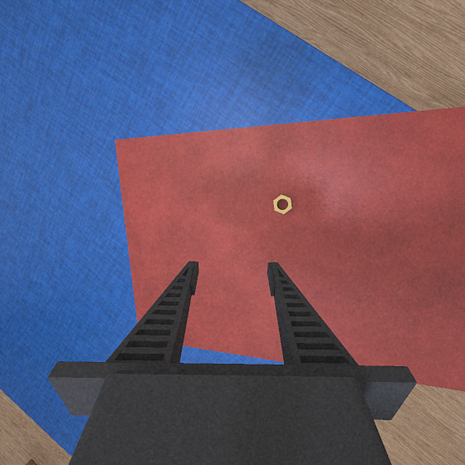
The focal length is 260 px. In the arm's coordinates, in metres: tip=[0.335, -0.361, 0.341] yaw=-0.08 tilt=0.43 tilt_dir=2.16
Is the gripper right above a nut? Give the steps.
Nut: pixel (280, 209)
Where the gripper would land: (280, 210)
Offset right in the image ≈ -0.001 m
Offset up in the image ≈ 0.001 m
Image right, in the arm's axes = (cos(yaw), sin(yaw)) = (cos(-0.08), sin(-0.08)) = (0.997, -0.080)
Image up, in the arm's axes = (-sin(yaw), cos(yaw)) = (0.080, 0.997)
Move = offset right × image right + offset up × image up = -0.001 × (0.997, -0.080) + 0.001 × (0.080, 0.997) = (-0.001, 0.001) m
Goal = tip + move = (0.335, -0.361) + (-0.001, 0.001) = (0.334, -0.360) m
Length of the move = √((-0.001)² + 0.001²) = 0.001 m
Lined up (within 0.02 m)? 0.001 < 0.02, so yes
